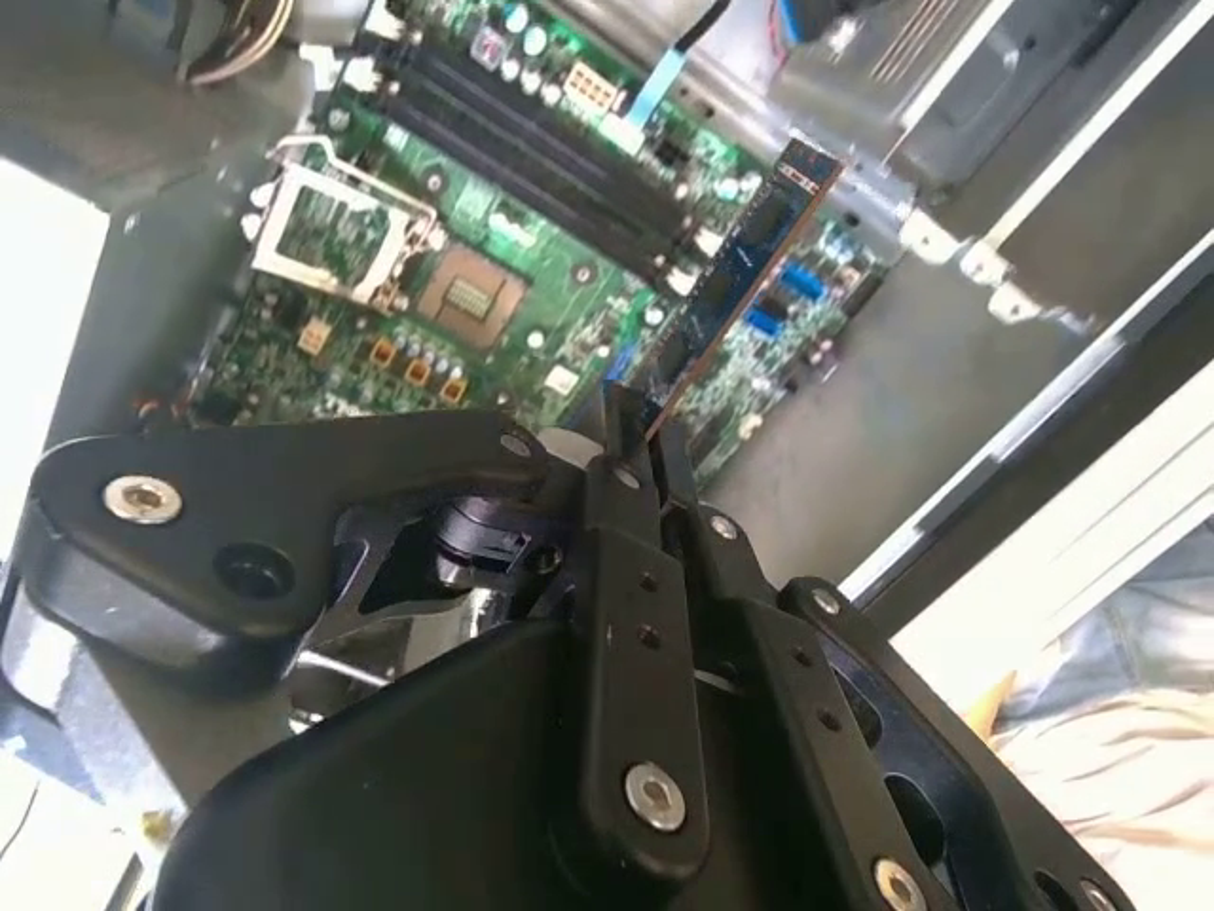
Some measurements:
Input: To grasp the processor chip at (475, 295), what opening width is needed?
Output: 3.9 cm
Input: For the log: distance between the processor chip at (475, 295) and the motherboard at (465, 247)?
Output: 2.3 cm
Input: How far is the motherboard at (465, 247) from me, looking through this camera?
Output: 33.2 cm
